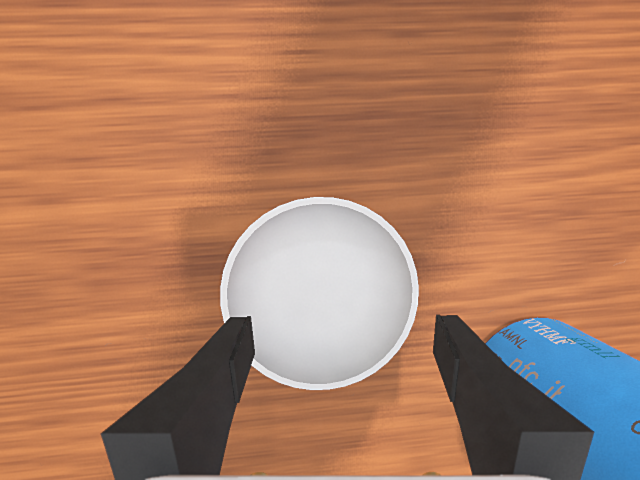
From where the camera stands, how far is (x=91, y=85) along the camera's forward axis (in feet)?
0.60

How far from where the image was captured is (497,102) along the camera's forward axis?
0.637ft

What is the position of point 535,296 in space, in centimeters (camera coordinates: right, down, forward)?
(11.9, 3.1, 20.9)

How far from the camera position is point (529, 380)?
0.17 metres

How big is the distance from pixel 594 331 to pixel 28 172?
305 mm

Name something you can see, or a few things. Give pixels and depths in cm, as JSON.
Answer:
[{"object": "bowl", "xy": [321, 292], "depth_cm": 19.9}, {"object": "can", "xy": [630, 408], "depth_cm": 12.7}]

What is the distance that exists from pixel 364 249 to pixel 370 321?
0.123 feet

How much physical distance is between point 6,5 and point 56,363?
168 mm

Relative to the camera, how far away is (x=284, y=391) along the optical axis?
8.24 inches

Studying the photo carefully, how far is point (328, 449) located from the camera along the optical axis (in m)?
0.21

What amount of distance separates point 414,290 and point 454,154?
0.07 metres

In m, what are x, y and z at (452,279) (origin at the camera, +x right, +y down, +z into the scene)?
(0.071, 0.021, 0.206)

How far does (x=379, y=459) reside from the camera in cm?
21.7

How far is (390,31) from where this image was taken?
187mm

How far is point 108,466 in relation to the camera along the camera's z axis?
0.21 meters
